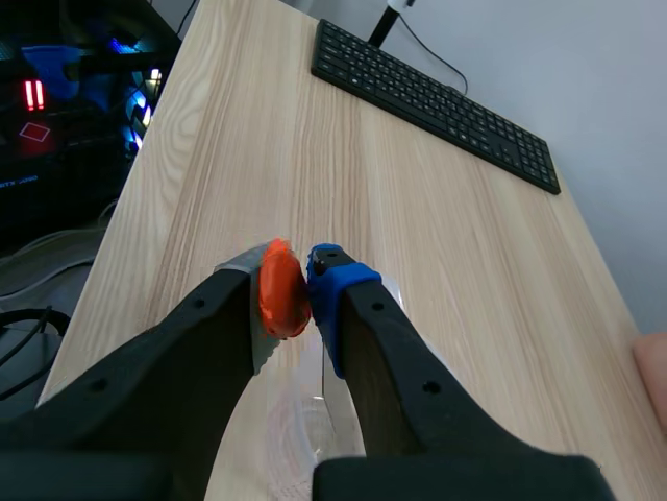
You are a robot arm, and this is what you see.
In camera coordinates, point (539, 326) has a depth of 0.417 m.
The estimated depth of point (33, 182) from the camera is 0.822 m.
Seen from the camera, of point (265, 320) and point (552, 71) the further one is point (552, 71).
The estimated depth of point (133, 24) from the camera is 0.772 m.
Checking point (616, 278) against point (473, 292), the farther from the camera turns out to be point (616, 278).
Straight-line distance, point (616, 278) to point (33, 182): 1.136 m.
